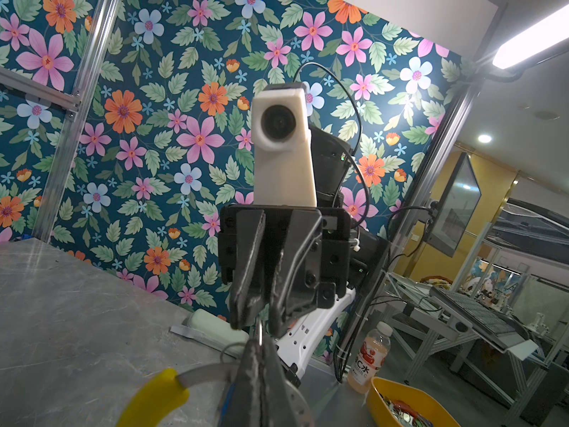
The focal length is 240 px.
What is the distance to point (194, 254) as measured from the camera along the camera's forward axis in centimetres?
74.2

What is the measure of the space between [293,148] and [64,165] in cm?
85.2

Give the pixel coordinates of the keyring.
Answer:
(155, 397)

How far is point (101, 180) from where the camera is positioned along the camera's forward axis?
0.698m

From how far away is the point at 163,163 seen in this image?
2.306ft

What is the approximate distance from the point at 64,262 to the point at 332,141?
30.82 inches

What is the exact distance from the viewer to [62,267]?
59.5 cm

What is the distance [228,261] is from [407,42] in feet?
2.555

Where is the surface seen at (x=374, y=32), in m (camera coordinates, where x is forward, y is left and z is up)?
(0.679, -0.240, 0.457)

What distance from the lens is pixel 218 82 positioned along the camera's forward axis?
26.72 inches

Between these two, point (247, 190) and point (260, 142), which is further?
point (247, 190)

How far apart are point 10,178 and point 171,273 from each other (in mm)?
477

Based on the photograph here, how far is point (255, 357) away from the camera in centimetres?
7.9

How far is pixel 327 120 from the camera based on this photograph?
0.704 m

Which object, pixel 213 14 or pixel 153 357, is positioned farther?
pixel 213 14

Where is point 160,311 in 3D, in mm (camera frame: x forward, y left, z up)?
(625, 342, -254)

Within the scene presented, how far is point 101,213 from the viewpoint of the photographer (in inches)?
27.90

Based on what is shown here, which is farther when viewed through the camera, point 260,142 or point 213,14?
point 213,14
